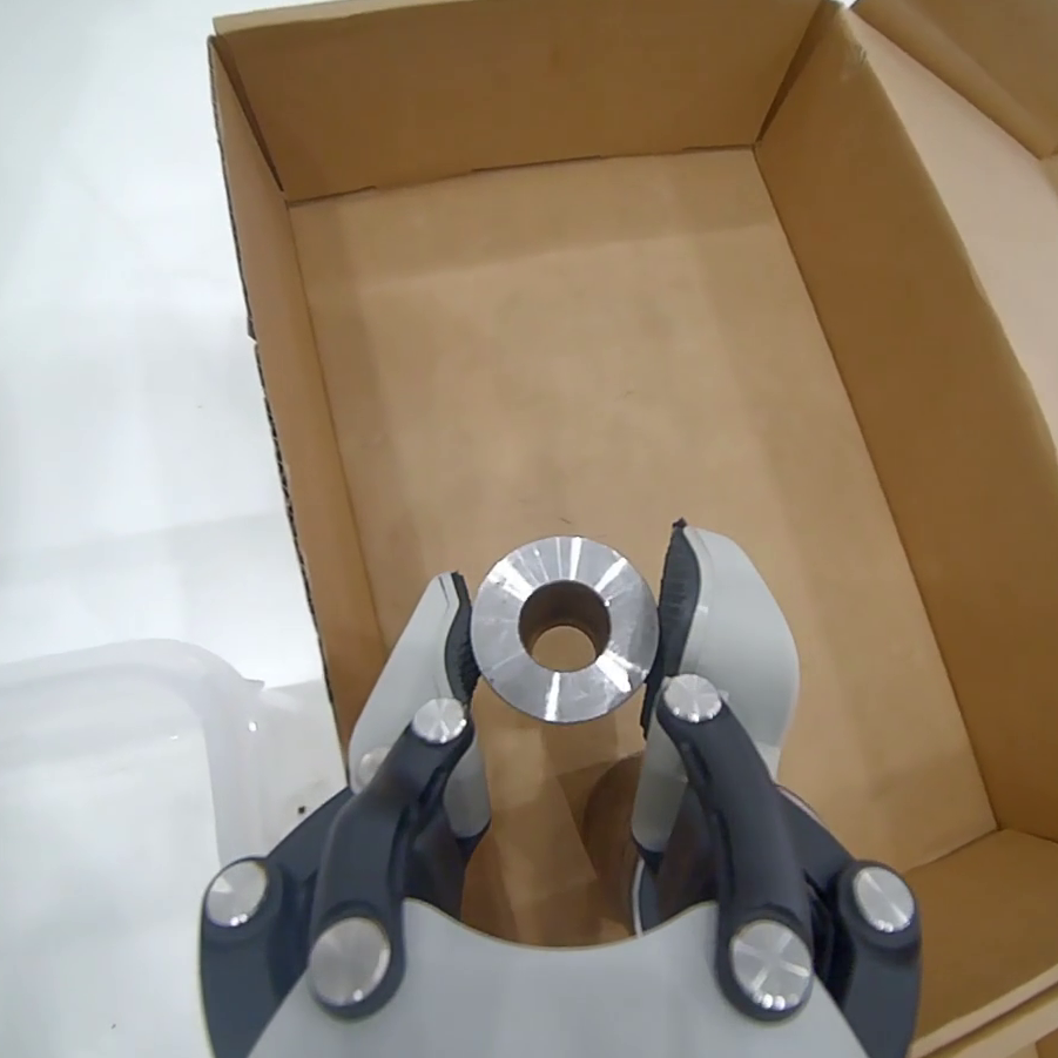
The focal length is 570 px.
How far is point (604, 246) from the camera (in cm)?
22.8
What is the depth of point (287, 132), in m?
0.186
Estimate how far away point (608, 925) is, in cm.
18.0
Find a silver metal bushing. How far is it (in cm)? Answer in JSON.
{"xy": [550, 584], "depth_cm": 11.5}
